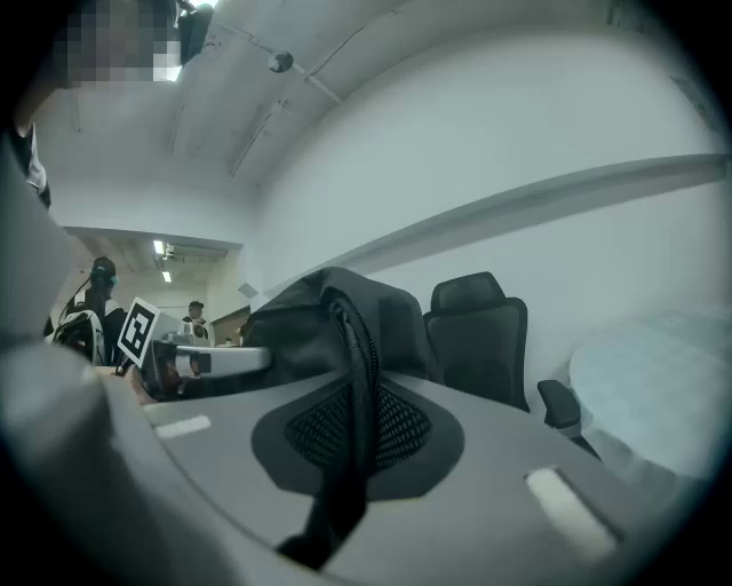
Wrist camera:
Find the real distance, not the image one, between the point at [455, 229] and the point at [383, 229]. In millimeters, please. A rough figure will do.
Roughly 411 millimeters.
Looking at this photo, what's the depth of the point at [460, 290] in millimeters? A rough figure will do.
Roughly 813 millimeters.
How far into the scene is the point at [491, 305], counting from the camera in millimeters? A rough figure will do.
Roughly 709 millimeters.
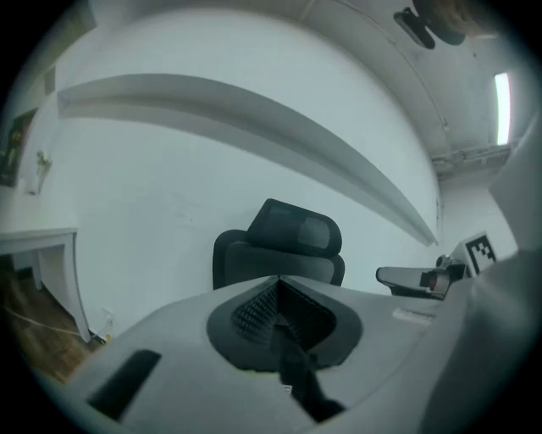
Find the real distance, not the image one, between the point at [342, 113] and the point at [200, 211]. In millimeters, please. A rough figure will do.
Roughly 772 millimeters.
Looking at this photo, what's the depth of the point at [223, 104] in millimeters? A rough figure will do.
Roughly 421 millimeters.
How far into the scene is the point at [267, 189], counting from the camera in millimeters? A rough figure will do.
Roughly 524 millimeters.
